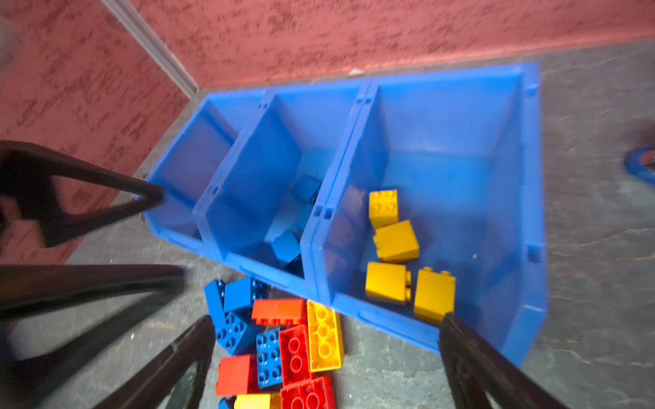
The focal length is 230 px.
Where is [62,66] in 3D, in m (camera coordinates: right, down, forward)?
(-0.592, -0.283, 0.518)

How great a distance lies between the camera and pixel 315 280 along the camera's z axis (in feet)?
0.696

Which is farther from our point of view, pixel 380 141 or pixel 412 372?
pixel 380 141

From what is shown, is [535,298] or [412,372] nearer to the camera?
[535,298]

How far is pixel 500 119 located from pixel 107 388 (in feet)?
1.975

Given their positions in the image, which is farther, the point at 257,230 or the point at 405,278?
the point at 257,230

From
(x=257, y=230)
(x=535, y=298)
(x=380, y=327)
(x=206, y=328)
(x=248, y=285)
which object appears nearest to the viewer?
(x=206, y=328)

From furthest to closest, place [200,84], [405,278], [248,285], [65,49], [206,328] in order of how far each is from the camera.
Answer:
[200,84]
[65,49]
[248,285]
[405,278]
[206,328]

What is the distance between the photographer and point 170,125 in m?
0.674

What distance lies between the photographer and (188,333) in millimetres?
82

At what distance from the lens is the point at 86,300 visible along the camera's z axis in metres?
0.089

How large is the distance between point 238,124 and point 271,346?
0.348 metres

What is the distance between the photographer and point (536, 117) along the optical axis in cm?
18.3

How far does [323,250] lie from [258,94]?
10.37 inches

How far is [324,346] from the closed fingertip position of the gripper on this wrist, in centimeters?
17.0

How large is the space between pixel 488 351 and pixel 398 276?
16.3 centimetres

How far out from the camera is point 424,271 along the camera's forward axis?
0.744 ft

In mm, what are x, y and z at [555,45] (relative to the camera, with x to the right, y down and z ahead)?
(360, -223, 354)

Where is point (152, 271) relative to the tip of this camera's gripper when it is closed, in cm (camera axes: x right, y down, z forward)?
(-8.2, -1.9, 1.4)

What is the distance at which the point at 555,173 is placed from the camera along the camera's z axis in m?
0.259

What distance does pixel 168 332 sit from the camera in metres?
0.334

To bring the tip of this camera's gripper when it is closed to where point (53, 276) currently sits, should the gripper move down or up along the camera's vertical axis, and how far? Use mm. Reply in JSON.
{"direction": "up", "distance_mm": 25}

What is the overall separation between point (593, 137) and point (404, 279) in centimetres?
27.4

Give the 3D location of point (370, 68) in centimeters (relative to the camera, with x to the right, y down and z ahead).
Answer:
(10.0, -26.2, 48.9)

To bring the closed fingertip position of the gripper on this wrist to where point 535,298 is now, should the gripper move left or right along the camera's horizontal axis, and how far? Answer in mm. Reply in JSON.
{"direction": "right", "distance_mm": 120}

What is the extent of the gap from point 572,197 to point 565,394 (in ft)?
0.575

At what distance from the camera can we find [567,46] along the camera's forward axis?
13.52 inches
